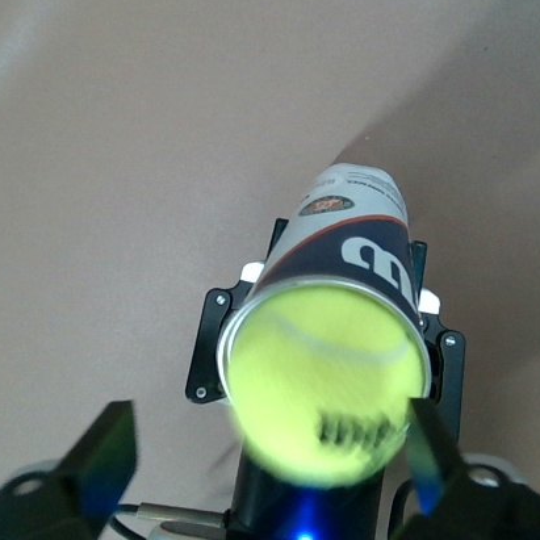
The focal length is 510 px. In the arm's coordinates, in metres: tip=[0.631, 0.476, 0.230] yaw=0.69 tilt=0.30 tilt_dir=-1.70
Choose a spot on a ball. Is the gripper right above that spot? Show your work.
Ball: pixel (323, 363)
Where the gripper would land: (271, 411)
Gap right in the image ≈ 0.016 m
Gap up in the image ≈ 0.021 m
Image right, in the arm's axes = (cos(yaw), sin(yaw)) = (cos(0.69), sin(0.69)) = (0.771, 0.637)
Image up, in the arm's axes = (-sin(yaw), cos(yaw)) = (-0.637, 0.771)
Move = gap right * image right + gap up * image up = 0.016 * (0.771, 0.637) + 0.021 * (-0.637, 0.771) = (-0.001, 0.026) m
Goal = tip + move = (0.631, 0.476) + (-0.001, 0.026) = (0.630, 0.502) m
Length of the move = sqrt((-0.001)^2 + 0.026^2) = 0.026 m
Lined up (within 0.02 m)? 0.026 >= 0.02, so no
